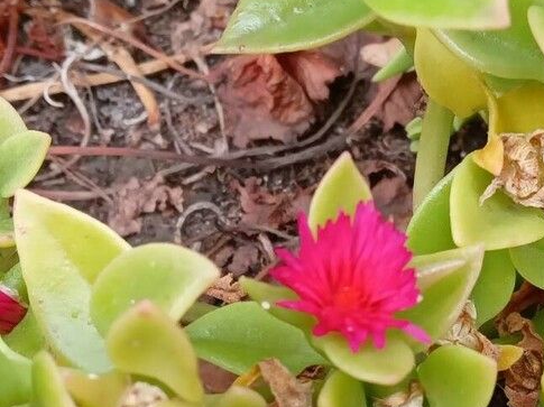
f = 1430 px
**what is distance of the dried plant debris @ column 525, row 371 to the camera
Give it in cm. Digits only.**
16.0

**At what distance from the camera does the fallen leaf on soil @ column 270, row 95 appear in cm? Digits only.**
20.6

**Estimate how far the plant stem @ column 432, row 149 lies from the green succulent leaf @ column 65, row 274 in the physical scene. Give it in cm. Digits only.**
4.9

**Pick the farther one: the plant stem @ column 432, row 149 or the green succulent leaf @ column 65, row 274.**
plant stem

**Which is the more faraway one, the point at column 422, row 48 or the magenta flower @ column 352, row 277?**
point at column 422, row 48

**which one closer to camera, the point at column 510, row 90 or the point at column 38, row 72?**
point at column 510, row 90

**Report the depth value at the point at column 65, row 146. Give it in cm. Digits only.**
20.6

